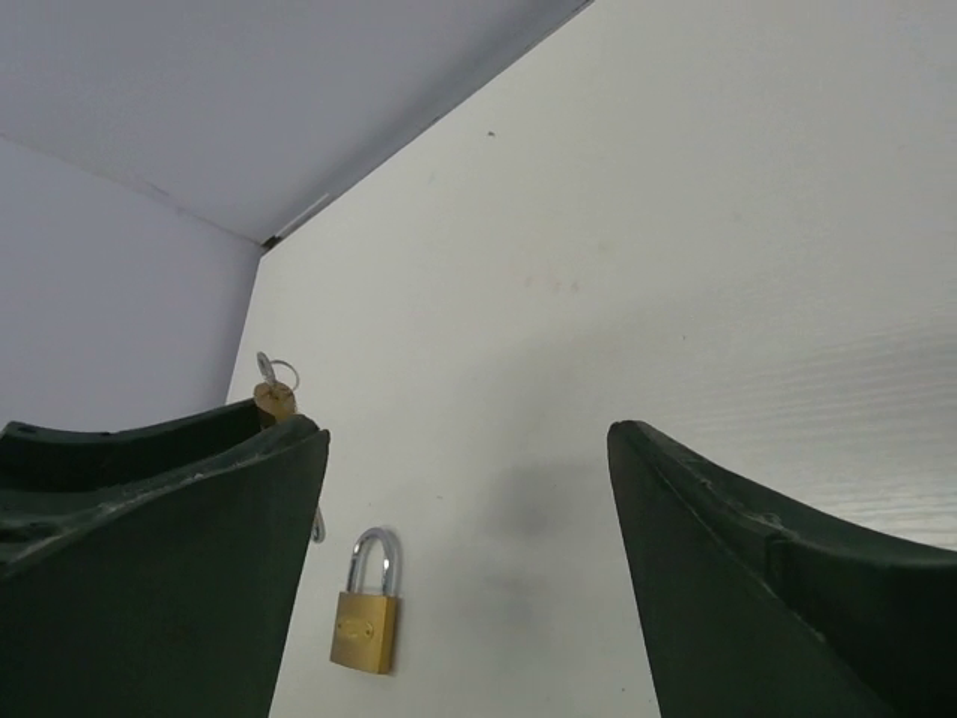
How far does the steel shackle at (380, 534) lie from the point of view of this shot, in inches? About 18.1 in from the camera.
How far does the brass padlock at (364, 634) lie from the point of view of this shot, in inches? About 16.5 in from the camera.
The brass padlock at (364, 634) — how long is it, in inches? It's about 3.9 in long.
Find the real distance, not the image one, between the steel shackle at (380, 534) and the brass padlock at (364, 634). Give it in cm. 7.3 cm or so.
